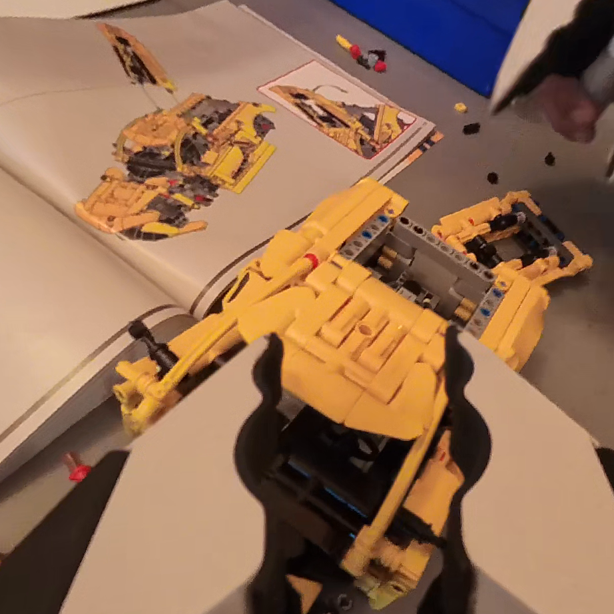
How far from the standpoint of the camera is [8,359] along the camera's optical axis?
8.00 inches

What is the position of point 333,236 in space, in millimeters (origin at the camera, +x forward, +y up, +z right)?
(240, 28, 13)

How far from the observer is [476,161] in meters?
0.40

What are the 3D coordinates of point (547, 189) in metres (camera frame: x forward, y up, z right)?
(0.404, 0.087, 0.185)

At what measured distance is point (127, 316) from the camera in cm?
21.7

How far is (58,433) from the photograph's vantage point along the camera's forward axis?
202 mm

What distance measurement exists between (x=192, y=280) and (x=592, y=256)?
0.903ft

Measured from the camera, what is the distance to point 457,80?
48.3 cm

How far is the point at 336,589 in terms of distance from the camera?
0.16 metres

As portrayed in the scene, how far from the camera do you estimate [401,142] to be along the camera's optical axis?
0.39 meters

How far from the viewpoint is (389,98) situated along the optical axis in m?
0.43

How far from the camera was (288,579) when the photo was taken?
13.9cm

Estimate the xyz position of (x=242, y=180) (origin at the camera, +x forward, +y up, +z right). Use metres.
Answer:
(0.315, 0.066, -0.032)
